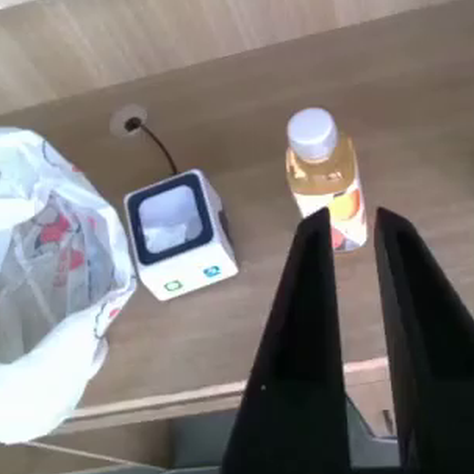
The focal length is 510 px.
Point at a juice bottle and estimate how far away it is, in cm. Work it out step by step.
Location: (323, 169)
Edges: (289, 186), (358, 174)
Size in the image = √((358 - 289)² + (186 - 174)²) = 70 px
Physical size ≈ 6.4 cm
Depth = focal length × physical size / size in the image = 510 × 6.4 / 70 = 46.6 cm
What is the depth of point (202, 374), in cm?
53.0
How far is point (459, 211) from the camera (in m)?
0.571
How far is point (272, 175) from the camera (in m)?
0.647
